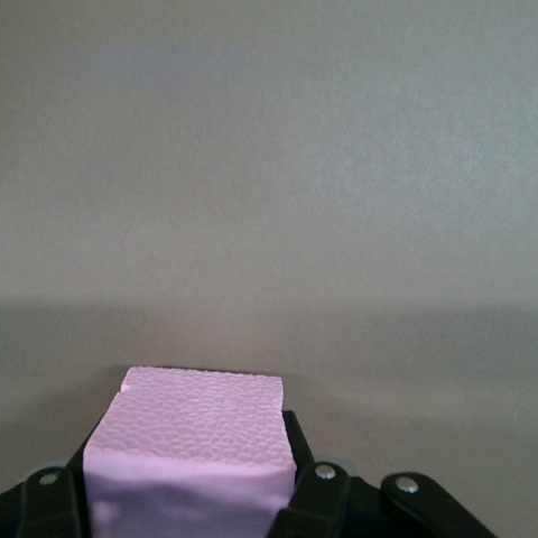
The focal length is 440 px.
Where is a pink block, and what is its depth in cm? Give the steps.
Pixel: (188, 456)
Opposite edges: (84, 452), (290, 452)
Span in the image = 290 - 84 = 206 px
Physical span ~ 5.5 cm
Distance from the camera = focal length * physical span / span in the image = 440 * 5.5 / 206 = 11.7 cm
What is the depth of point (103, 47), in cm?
17.3
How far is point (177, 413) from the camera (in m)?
0.133
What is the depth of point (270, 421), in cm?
13.3
